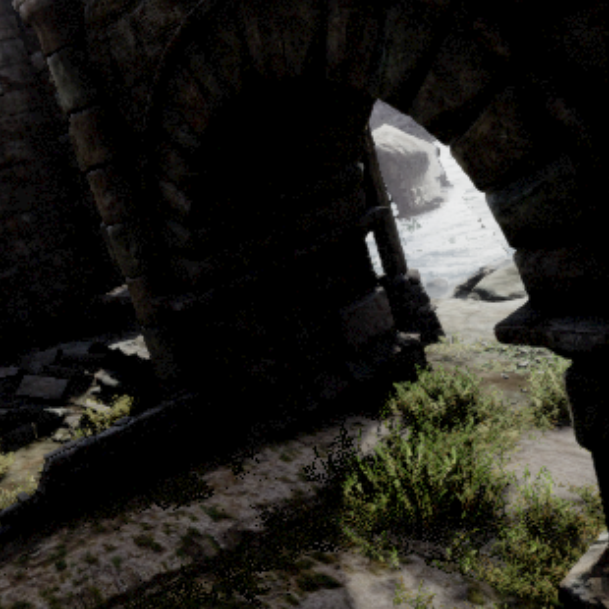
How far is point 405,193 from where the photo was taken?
1281 inches

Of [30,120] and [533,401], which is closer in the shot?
[533,401]

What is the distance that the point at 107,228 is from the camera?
6893mm

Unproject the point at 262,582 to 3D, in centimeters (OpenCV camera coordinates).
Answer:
(-33, 201, 466)

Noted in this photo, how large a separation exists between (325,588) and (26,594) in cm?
230

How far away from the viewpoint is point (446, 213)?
97.0 feet

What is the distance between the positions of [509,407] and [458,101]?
4898mm

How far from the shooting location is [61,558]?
16.7 ft

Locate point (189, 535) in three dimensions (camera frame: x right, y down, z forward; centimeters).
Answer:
(-100, 195, 533)

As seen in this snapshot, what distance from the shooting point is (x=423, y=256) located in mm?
23214

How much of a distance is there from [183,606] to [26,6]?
18.9 feet

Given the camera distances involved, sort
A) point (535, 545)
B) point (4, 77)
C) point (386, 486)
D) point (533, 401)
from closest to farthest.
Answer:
point (535, 545)
point (386, 486)
point (533, 401)
point (4, 77)

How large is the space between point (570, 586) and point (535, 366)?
4.99 m

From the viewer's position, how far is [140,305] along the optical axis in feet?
23.0

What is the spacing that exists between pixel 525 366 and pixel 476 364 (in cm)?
61

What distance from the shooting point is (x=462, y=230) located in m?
26.1

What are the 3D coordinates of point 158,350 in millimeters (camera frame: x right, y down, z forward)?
(-1722, 528, 7153)

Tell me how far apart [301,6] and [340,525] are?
398cm

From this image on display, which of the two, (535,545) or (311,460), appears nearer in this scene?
(535,545)

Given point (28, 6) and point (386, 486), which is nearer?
point (386, 486)

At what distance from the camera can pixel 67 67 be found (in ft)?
20.4

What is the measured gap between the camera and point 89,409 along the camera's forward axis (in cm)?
850

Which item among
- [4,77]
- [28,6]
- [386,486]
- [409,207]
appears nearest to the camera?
[386,486]
